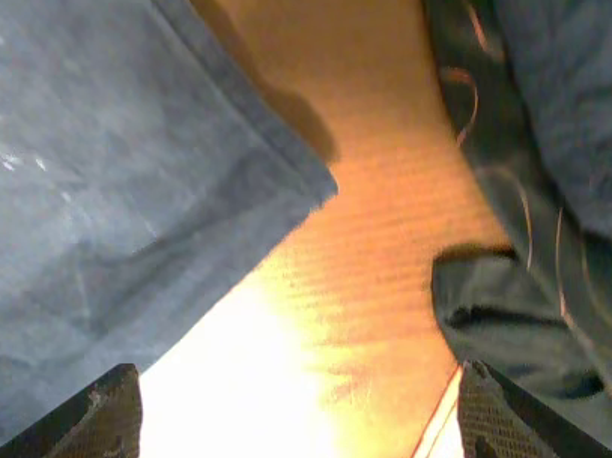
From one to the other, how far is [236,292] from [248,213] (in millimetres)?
35

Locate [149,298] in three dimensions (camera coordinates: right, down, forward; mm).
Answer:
(-68, 30, 211)

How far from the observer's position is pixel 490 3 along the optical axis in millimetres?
203

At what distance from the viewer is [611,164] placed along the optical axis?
0.20 metres

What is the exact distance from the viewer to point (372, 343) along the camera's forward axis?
0.751 ft

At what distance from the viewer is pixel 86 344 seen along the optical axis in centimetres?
21.0

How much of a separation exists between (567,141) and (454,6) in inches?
2.91

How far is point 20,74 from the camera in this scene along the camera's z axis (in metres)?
0.19

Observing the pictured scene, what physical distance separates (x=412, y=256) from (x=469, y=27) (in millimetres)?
102

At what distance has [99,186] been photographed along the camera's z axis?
201mm

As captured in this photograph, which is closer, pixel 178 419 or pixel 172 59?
pixel 172 59

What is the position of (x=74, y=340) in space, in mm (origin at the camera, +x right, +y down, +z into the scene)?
(-100, 48, 209)

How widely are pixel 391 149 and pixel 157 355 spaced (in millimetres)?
138

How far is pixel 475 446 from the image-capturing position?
83mm

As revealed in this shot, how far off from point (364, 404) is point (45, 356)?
0.14 metres

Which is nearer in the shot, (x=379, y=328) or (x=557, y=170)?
(x=557, y=170)

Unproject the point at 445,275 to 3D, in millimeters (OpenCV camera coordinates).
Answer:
(64, 21, 225)

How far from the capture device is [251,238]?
0.21m

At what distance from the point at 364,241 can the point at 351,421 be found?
0.09m

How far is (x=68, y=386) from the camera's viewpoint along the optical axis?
8.33 inches

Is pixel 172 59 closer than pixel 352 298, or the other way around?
pixel 172 59
